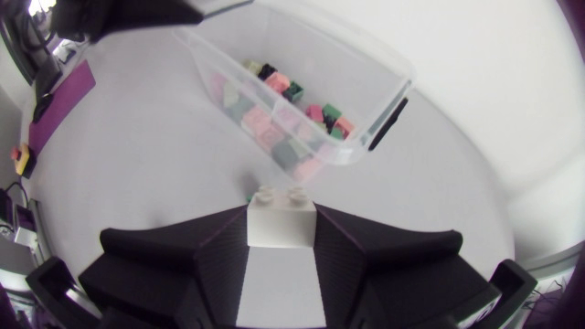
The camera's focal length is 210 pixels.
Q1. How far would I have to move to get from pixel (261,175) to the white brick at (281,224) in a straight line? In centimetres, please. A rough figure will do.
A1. About 22 centimetres

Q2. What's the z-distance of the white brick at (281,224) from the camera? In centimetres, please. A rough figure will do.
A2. About 9 centimetres

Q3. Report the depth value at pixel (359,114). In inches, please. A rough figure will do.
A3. About 12 inches

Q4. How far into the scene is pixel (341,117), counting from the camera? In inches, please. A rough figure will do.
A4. About 13 inches

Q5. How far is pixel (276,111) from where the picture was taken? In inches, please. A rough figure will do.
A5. About 6 inches

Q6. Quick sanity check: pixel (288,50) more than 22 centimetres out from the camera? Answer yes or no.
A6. Yes

